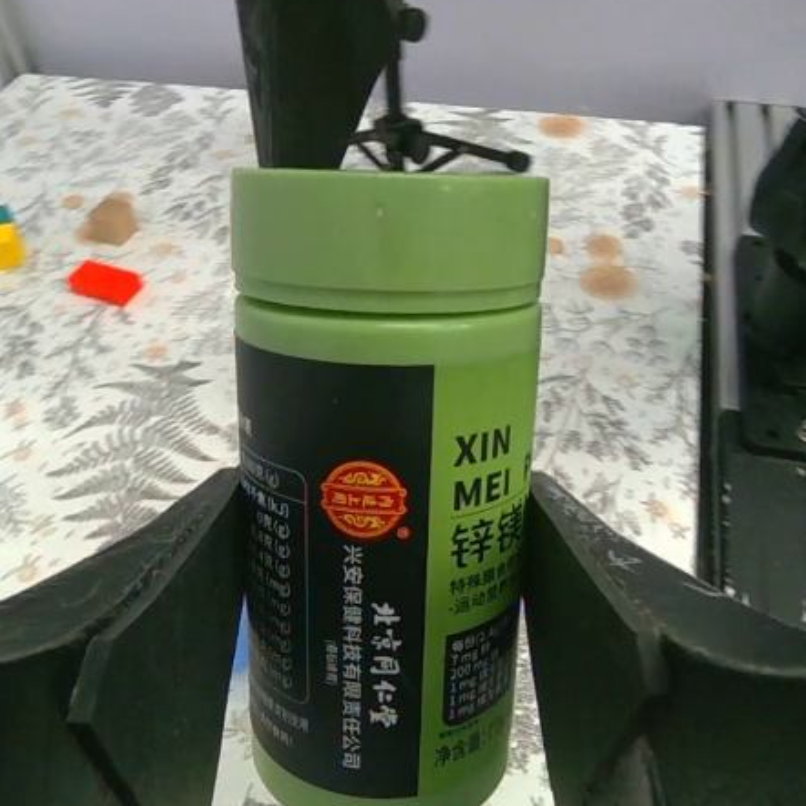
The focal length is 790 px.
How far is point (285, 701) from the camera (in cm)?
12.5
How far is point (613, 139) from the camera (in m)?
0.692
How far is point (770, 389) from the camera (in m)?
0.474
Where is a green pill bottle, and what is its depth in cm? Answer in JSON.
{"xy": [387, 259], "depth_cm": 10.3}
